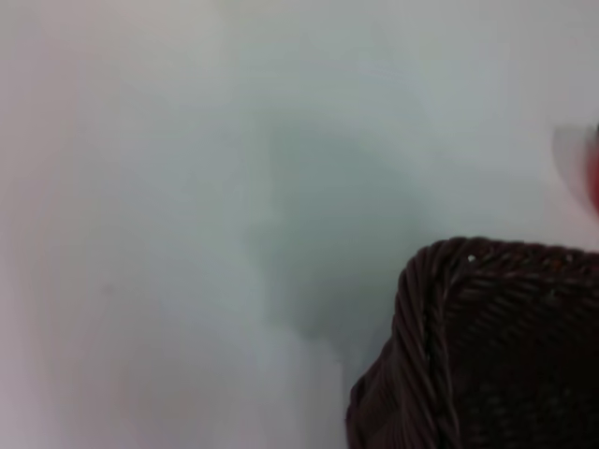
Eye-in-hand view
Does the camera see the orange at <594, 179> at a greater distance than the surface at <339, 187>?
Yes.
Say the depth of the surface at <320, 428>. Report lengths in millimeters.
About 270 millimeters.
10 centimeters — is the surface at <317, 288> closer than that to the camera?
No.
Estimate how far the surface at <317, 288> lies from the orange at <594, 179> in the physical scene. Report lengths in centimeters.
About 22.8 centimeters.
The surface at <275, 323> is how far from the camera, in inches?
About 11.1 inches.
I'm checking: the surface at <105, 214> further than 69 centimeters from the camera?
No.
